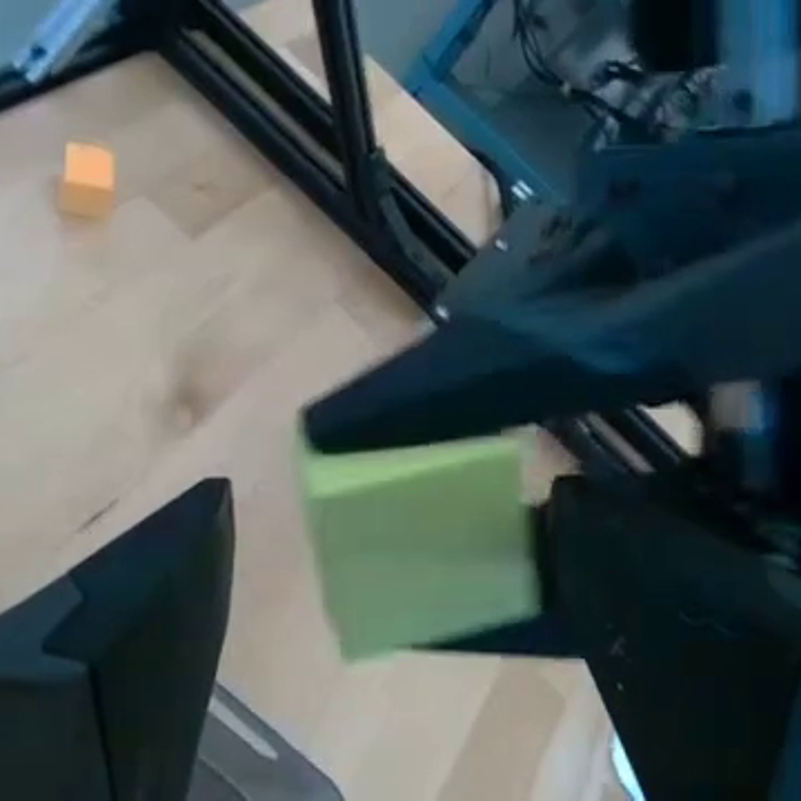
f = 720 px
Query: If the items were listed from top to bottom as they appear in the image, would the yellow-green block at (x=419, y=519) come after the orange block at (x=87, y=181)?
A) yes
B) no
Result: A
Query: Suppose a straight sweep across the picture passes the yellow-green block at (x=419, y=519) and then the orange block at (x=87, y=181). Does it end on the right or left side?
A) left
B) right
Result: A
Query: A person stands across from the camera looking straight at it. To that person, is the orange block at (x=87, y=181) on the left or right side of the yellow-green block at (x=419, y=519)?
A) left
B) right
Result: B
